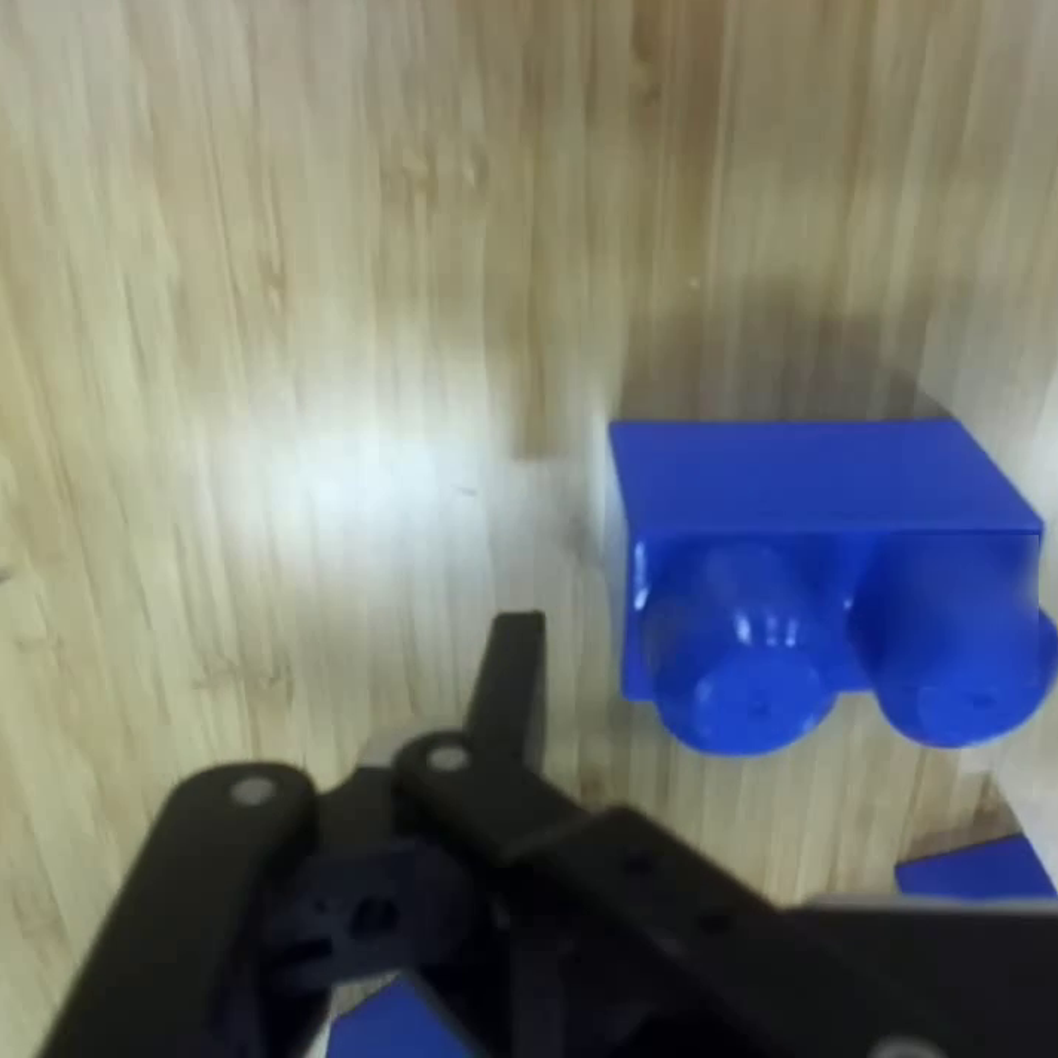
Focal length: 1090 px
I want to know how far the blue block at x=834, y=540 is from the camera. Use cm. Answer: 15.0 cm.
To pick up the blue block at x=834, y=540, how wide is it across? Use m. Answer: 0.059 m.
